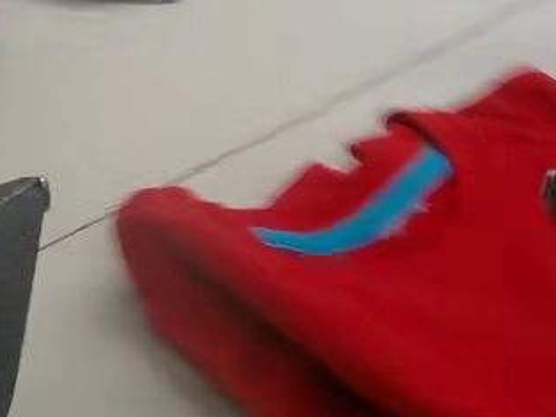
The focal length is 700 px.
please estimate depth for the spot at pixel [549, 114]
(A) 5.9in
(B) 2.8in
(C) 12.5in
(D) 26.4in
(C) 12.5in
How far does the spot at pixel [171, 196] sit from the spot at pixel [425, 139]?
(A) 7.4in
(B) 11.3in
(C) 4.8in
(C) 4.8in
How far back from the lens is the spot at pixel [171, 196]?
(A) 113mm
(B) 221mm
(B) 221mm
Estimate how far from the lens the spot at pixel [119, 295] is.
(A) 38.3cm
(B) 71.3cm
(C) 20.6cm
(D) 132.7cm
(C) 20.6cm
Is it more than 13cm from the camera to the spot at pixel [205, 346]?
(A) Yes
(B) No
(A) Yes
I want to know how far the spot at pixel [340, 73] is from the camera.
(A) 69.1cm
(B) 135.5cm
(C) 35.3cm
(C) 35.3cm
